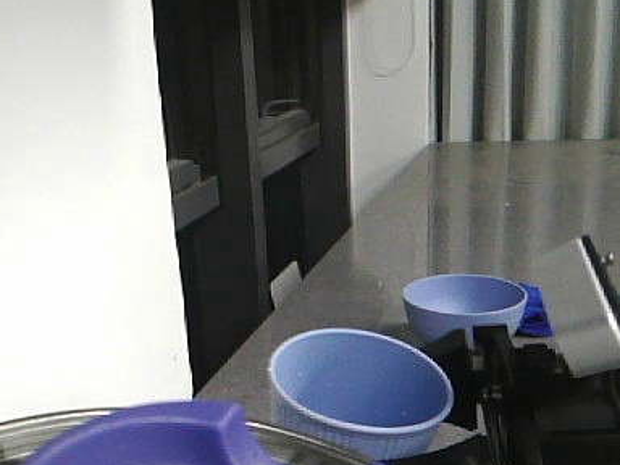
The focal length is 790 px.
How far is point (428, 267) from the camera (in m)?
1.329
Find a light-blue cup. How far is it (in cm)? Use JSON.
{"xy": [356, 389], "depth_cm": 44.0}
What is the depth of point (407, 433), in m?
0.375
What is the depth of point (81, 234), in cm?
69.3
